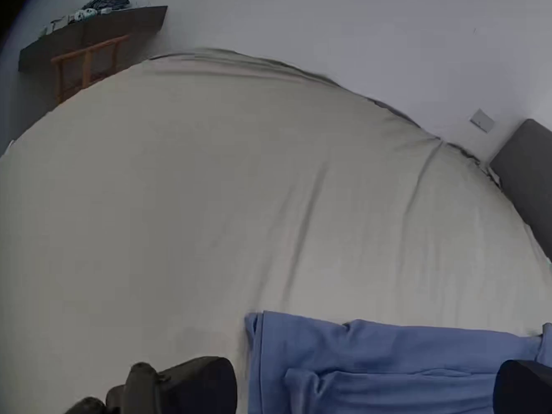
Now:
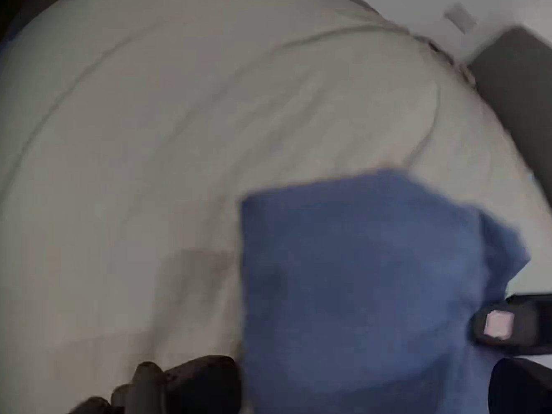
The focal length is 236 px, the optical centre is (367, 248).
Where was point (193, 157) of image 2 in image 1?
[417, 307]
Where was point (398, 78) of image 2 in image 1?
[462, 223]
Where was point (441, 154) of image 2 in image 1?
[493, 279]
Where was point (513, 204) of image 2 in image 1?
[535, 297]
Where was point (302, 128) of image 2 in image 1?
[443, 286]
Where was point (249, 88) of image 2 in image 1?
[416, 263]
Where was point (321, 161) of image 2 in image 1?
[455, 303]
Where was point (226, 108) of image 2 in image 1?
[416, 279]
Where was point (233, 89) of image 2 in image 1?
[412, 264]
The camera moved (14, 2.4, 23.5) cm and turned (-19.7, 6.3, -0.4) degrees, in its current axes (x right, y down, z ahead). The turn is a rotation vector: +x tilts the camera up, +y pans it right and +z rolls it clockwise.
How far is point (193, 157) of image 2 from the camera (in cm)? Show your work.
Match in image 1: (417, 307)
Lens distortion: too large to triangulate
Depth by eye ≈ 11.0 cm
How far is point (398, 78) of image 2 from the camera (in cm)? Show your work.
Match in image 1: (462, 223)
Lens distortion: too large to triangulate
Depth by eye ≈ 34.3 cm
